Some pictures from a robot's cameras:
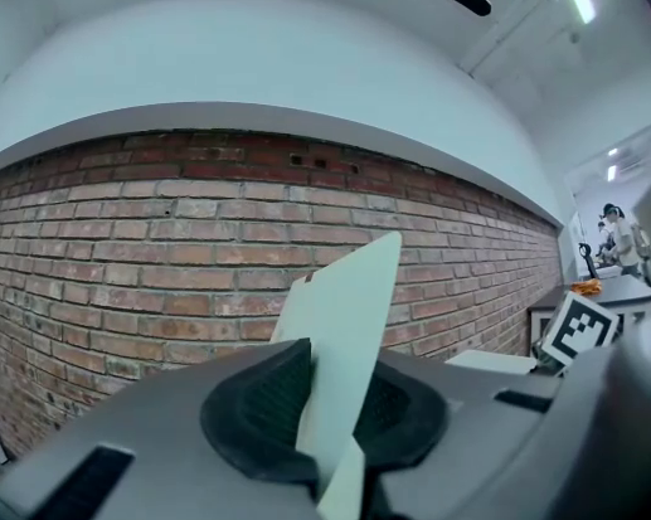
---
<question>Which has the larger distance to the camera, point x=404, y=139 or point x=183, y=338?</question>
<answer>point x=404, y=139</answer>
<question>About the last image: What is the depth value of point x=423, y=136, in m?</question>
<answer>approximately 0.536 m</answer>
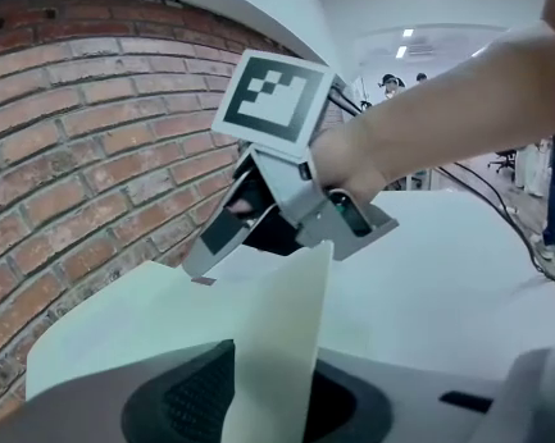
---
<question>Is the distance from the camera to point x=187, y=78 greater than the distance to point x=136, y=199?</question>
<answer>yep</answer>
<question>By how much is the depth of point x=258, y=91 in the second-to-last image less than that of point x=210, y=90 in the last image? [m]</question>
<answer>0.172 m</answer>
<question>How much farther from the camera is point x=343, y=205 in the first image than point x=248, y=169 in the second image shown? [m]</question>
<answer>0.418 m</answer>
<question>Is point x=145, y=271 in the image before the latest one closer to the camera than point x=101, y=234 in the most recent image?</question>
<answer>nope</answer>
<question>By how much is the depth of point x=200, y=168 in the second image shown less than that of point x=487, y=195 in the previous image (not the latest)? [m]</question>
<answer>0.362 m</answer>
